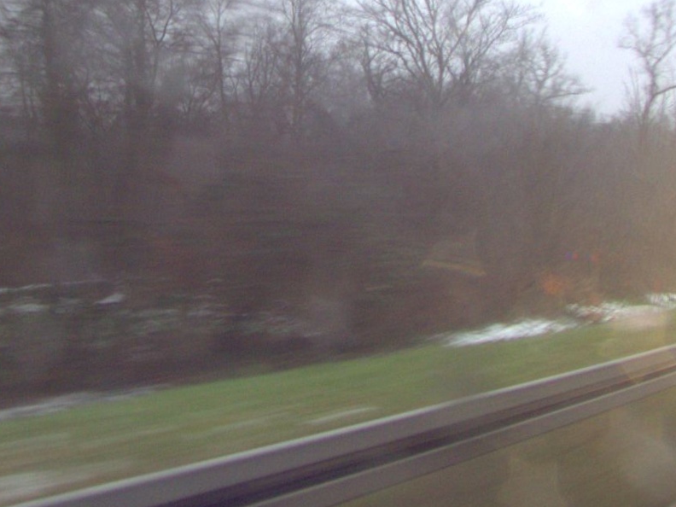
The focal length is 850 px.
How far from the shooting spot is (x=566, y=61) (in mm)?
74633

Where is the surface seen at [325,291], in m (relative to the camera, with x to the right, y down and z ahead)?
(-0.24, 0.63, 14.63)

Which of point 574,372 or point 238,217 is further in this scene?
point 238,217

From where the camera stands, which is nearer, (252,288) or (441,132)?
(252,288)

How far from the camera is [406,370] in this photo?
25.1 feet

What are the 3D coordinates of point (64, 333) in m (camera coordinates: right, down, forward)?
(-3.77, 1.07, 11.32)

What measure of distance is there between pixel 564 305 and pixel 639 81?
23139 millimetres

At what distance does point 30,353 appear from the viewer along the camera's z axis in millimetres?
10240

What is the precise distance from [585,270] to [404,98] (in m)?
17.2

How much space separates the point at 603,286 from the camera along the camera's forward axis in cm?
2530

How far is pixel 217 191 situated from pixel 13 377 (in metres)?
4.21

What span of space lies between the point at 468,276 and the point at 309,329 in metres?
7.01

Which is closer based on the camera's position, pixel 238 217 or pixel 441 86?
pixel 238 217

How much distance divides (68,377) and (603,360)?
6048 millimetres

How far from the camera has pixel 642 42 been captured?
67.9 metres

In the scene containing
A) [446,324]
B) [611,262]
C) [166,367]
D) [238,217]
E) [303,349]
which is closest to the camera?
[166,367]

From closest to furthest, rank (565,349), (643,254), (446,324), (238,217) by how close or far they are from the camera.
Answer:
(565,349) → (238,217) → (446,324) → (643,254)

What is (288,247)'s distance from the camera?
1273 cm

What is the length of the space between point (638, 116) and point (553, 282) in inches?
843

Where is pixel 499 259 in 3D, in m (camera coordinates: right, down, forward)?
(3.73, 0.12, 20.71)

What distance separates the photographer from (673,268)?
106ft

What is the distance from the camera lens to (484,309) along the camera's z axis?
63.4 ft

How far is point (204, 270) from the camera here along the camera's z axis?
13.8 metres
